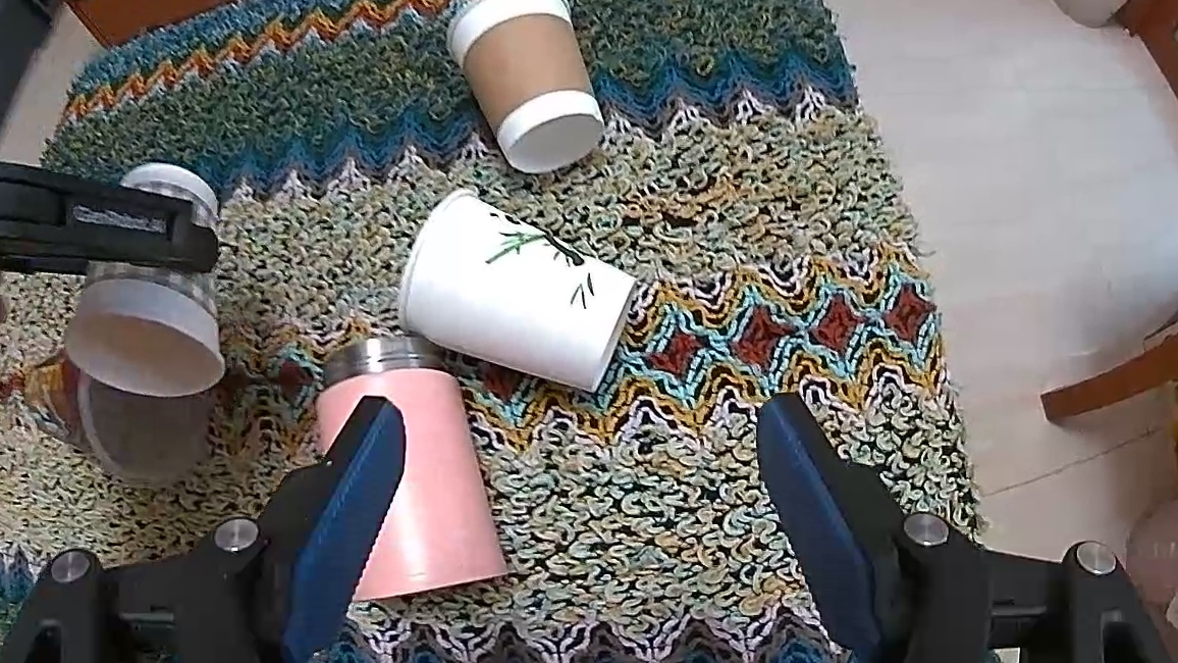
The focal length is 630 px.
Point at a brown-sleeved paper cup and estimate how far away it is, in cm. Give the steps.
Pixel: (514, 46)
Opposite edges: (479, 102), (579, 50)
Apparent size = sqrt((579 - 479)^2 + (102 - 50)^2) = 113 px
Physical size: about 5.7 cm
Distance from the camera = focal length * physical size / apparent size = 630 * 5.7 / 113 = 31.8 cm
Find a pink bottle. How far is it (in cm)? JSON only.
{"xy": [434, 539], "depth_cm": 20.6}
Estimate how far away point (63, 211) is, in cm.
12.5
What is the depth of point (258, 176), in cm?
36.7
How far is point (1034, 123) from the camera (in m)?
1.08
